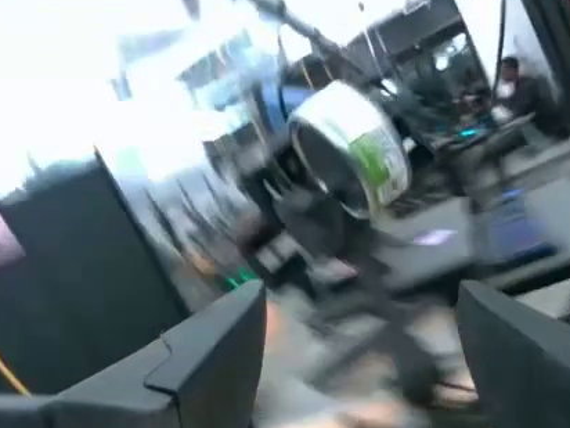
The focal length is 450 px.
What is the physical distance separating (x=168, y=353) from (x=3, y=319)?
181.1 centimetres

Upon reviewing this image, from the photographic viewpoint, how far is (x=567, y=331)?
0.235ft

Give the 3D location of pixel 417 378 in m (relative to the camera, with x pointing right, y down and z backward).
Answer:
(0.197, 0.245, -0.644)

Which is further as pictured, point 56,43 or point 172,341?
point 56,43

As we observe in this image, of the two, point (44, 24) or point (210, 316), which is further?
point (44, 24)

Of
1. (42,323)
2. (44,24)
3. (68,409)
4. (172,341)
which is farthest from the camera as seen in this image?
(44,24)

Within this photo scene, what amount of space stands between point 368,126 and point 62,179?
151.5 centimetres

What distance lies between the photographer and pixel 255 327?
90 millimetres

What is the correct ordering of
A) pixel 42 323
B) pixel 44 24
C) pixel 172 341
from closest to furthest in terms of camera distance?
pixel 172 341 → pixel 42 323 → pixel 44 24

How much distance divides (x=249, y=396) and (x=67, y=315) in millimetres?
1721

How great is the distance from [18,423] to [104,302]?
172.6 centimetres

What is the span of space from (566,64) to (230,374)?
594mm

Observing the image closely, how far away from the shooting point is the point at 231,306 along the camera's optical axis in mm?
89

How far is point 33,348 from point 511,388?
180.2 centimetres

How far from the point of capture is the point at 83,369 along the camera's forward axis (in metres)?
1.605

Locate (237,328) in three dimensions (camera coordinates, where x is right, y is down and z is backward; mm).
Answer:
(-8, 21, -81)

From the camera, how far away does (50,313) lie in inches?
63.20

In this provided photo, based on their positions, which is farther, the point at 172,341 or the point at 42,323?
the point at 42,323

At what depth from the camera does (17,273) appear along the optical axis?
1607mm

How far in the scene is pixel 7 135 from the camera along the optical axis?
2.174 m

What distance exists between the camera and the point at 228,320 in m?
0.082

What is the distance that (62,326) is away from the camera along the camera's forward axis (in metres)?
1.607

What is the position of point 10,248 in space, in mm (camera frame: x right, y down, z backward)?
(-930, 119, -1612)
